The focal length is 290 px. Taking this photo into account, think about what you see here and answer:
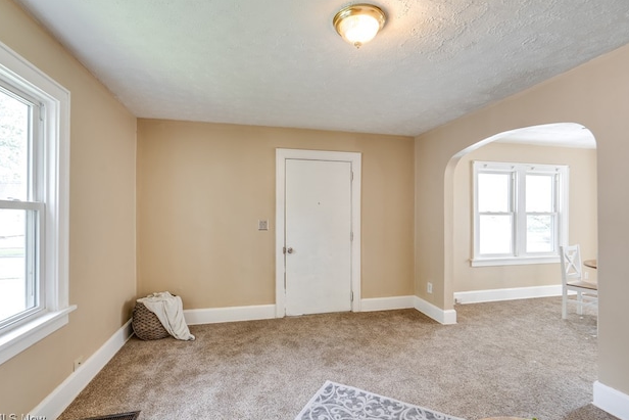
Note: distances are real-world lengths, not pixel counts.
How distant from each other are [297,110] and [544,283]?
4.61m

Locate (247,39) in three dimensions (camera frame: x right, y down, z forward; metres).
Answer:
(-0.41, -1.04, 1.76)

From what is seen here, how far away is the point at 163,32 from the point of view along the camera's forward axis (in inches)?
66.4

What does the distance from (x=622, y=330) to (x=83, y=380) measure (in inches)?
146

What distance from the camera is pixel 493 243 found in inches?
172

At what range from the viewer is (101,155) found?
2431 mm

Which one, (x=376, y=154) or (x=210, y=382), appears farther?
(x=376, y=154)

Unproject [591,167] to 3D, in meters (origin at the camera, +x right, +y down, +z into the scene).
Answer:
(4.50, -0.69, 4.65)

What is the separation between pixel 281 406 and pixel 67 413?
4.52 feet

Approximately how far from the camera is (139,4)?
1.46m

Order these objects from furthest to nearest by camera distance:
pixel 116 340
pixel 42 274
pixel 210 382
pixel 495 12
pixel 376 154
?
pixel 376 154 > pixel 116 340 > pixel 210 382 > pixel 42 274 > pixel 495 12

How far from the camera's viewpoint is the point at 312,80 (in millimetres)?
2309

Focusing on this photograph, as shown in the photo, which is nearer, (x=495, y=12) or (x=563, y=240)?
(x=495, y=12)

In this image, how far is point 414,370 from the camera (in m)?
2.38

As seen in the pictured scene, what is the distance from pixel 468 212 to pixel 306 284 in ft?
8.55

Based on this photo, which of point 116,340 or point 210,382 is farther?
point 116,340

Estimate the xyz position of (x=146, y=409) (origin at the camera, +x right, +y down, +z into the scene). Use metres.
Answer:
(-1.12, 1.33, 1.90)

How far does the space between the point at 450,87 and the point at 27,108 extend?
2979mm

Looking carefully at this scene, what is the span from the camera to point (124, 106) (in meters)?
2.91

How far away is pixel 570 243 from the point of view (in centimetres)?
453

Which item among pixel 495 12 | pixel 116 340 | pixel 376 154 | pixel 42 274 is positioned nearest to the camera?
pixel 495 12

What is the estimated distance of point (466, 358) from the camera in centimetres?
260

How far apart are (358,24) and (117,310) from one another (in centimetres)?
316
